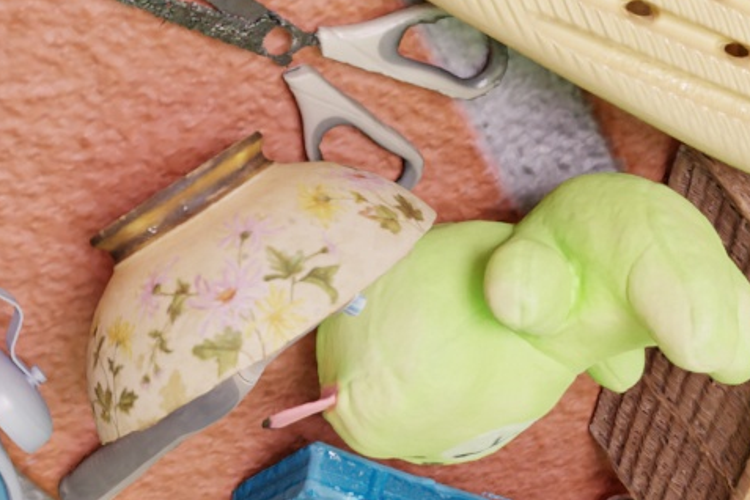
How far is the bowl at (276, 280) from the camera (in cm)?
51.9
